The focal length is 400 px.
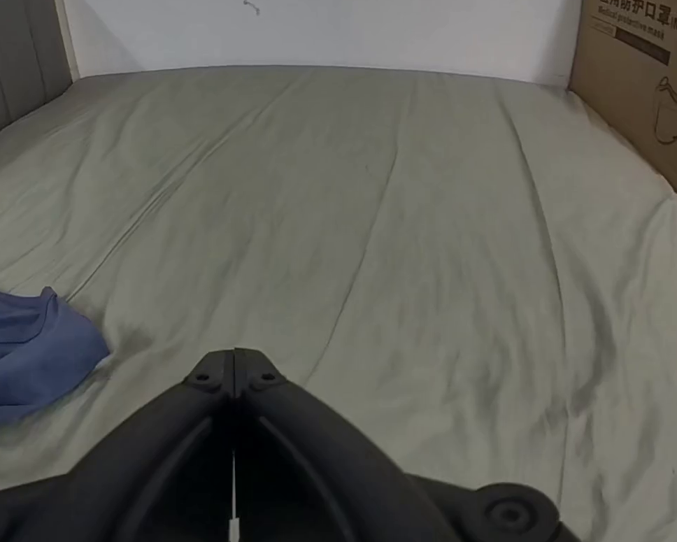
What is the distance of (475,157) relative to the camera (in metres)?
0.60

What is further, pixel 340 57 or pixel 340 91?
pixel 340 57

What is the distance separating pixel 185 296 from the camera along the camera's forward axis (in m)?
0.36

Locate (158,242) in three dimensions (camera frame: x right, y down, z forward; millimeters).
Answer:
(-200, -28, 411)

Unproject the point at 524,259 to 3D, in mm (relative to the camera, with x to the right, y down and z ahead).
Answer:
(216, -5, 437)

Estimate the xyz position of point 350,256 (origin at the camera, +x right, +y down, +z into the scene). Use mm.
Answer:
(12, -15, 424)

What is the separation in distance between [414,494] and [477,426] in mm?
265

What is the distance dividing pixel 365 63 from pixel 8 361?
3.324 ft

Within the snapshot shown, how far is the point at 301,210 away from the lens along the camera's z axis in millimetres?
473

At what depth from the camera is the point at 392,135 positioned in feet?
2.11

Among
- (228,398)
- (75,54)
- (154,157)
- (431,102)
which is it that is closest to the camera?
(228,398)

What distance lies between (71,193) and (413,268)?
1.521ft

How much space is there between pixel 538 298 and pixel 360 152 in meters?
0.34

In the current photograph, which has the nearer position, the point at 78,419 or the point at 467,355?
the point at 78,419

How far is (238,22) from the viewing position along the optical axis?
86.8 cm

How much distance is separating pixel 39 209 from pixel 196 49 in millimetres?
719

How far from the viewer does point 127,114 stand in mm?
678

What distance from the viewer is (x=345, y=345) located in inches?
13.50

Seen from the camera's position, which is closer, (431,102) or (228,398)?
(228,398)

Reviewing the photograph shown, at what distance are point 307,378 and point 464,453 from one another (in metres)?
0.14

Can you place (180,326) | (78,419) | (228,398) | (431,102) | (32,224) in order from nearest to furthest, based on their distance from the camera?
1. (228,398)
2. (78,419)
3. (180,326)
4. (32,224)
5. (431,102)

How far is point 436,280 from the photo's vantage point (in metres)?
0.41

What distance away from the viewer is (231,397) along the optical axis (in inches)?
3.54
